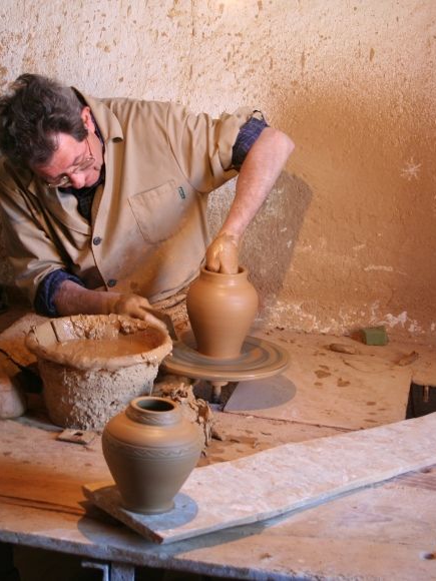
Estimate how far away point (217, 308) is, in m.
2.660
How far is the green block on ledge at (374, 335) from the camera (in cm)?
348.2
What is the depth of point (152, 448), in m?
1.852
